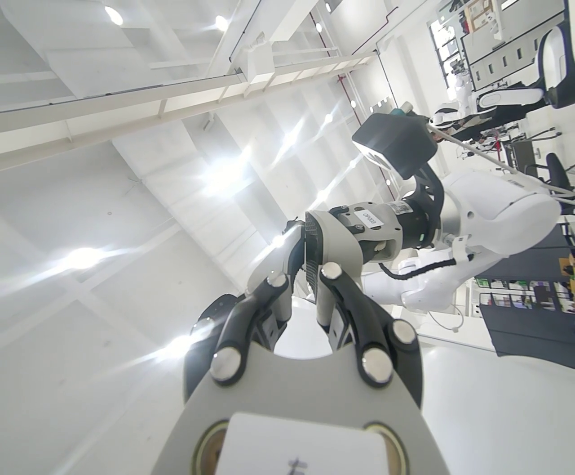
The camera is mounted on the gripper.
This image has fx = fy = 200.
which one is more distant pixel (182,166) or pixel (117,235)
Looks like pixel (182,166).
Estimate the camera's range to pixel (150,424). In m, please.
I'd say 2.27 m.
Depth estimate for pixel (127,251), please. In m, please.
Depth: 2.42 m.
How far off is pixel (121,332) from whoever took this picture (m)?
Its depth is about 2.27 m.
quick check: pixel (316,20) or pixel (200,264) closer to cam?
The nearer one is pixel (200,264).
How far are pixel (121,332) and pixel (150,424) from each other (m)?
It's about 1.11 m.
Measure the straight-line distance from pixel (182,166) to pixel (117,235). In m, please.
Looks like 1.15 m.
